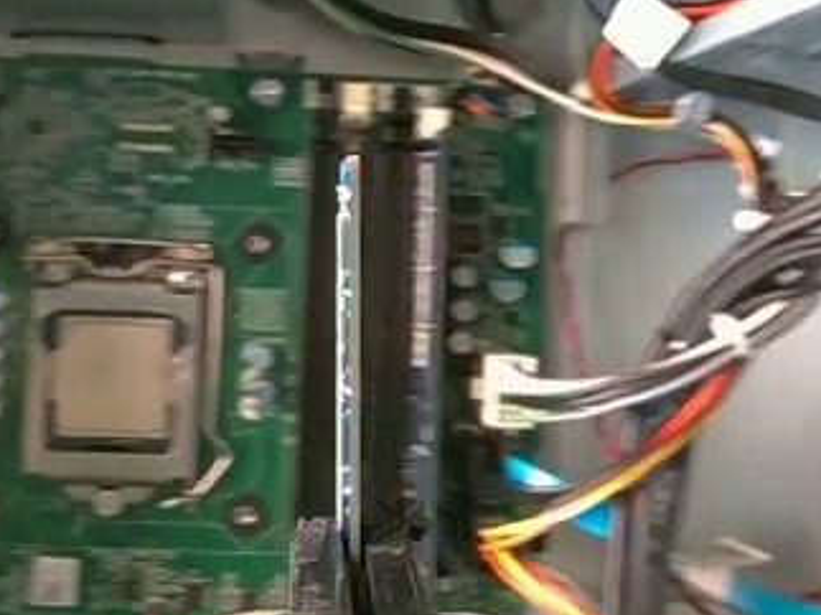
Planning a pinch grasp on the processor socket: how wide is it? Reply in plain English.

The width across the processor socket works out to 5.3 centimetres.

Report the depth value at the processor socket. Reply in plain English.

The processor socket lies at roughly 27.5 centimetres from the camera.

